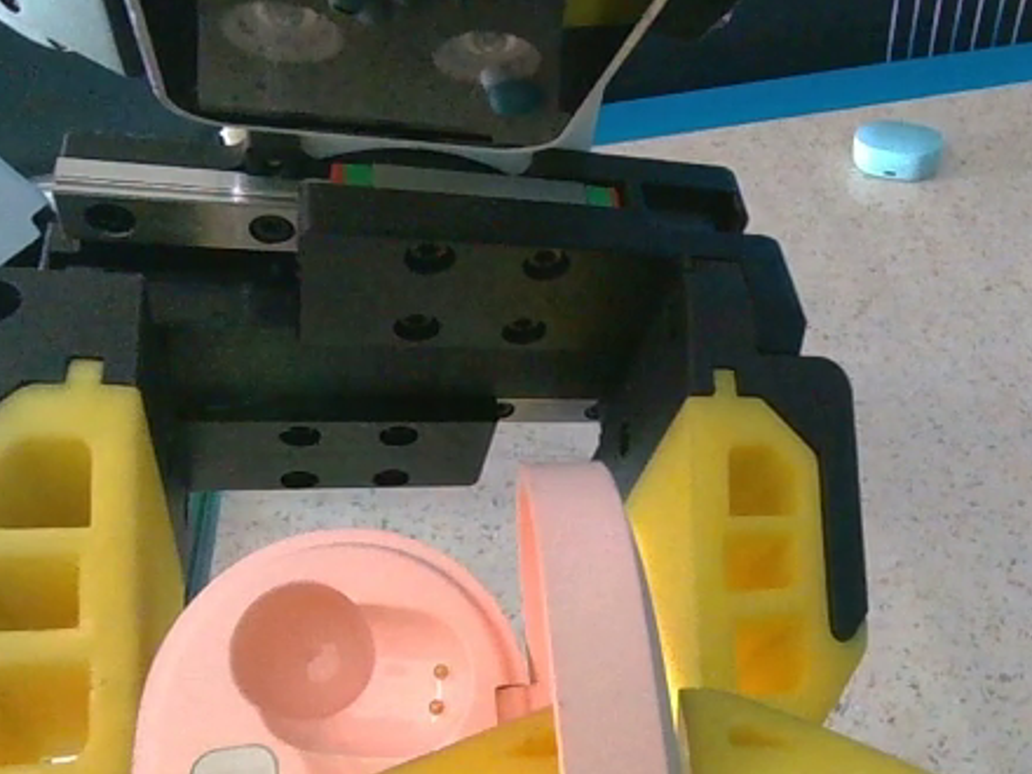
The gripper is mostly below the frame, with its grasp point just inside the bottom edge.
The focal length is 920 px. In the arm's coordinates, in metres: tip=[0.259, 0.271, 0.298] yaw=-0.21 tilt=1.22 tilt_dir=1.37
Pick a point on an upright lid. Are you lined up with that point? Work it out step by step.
Upright lid: at (596, 671)
Spot straight below the gripper: (641, 739)
Gap right in the image ≈ -0.002 m
Gap up in the image ≈ -0.006 m (as if seen from straight overhead; perspective puts the point's pixel above the landing spot)
Image right, in the arm's axes = (cos(yaw), sin(yaw)) = (cos(-0.21), sin(-0.21)) = (0.978, -0.208)
Image up, in the arm's axes = (-sin(yaw), cos(yaw)) = (0.208, 0.978)
Move = gap right · image right + gap up · image up = -0.002 · (0.978, -0.208) + (-0.006) · (0.208, 0.978) = (-0.003, -0.005) m
New position = tip + move = (0.259, 0.271) + (-0.003, -0.005) = (0.256, 0.266) m
Distance to move = √((-0.003)² + (-0.005)²) = 0.006 m
Lined up (within 0.02 m)? 0.006 < 0.02, so yes
